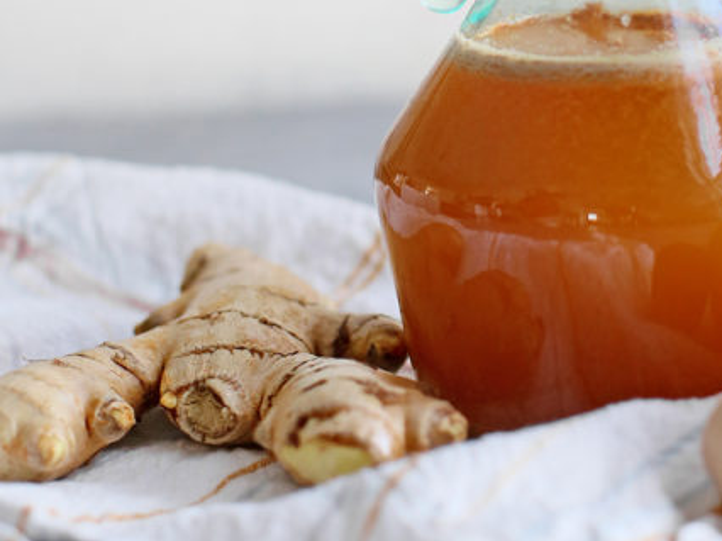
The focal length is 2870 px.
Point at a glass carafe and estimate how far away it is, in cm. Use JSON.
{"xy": [597, 41], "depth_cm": 63.4}
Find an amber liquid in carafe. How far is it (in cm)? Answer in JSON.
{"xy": [607, 212], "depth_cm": 61.2}
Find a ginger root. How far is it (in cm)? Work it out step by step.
Location: (251, 338)
Endpoints: (165, 358), (390, 316)
Size in pixels = √((390 - 165)² + (358 - 316)²) = 229 px
Actual size ≈ 5.3 cm
Depth = focal length · actual size / size in pixels = 2870 · 5.3 / 229 = 66.4 cm
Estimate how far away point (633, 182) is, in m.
0.61
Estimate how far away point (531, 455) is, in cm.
59.4
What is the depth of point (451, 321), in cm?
63.8
